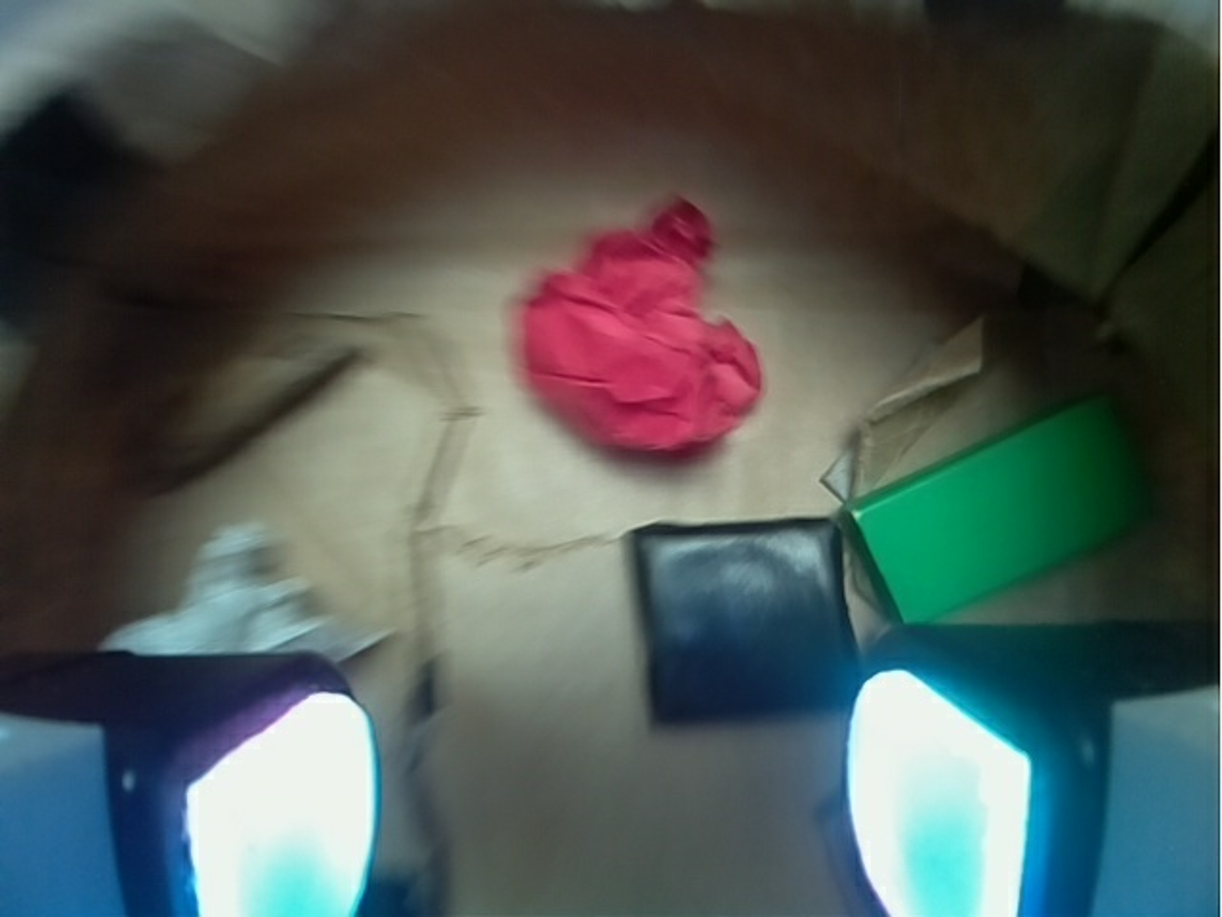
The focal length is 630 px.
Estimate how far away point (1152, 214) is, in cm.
8.8
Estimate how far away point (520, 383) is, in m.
0.160
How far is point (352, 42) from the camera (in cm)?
11.4
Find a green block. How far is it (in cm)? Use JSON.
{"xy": [1045, 491], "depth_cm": 13.0}
